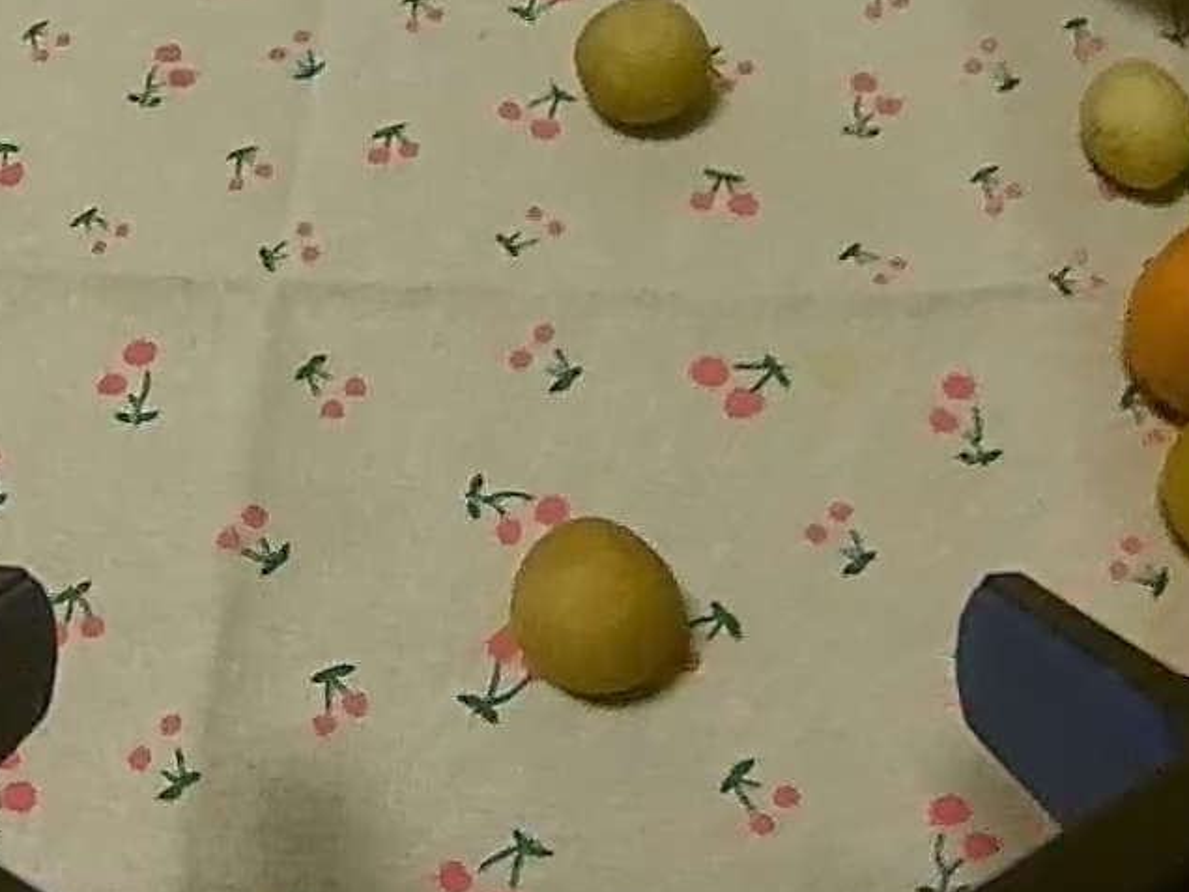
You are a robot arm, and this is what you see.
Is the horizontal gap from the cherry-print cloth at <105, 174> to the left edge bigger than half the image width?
no
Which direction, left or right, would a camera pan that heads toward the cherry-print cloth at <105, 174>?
left
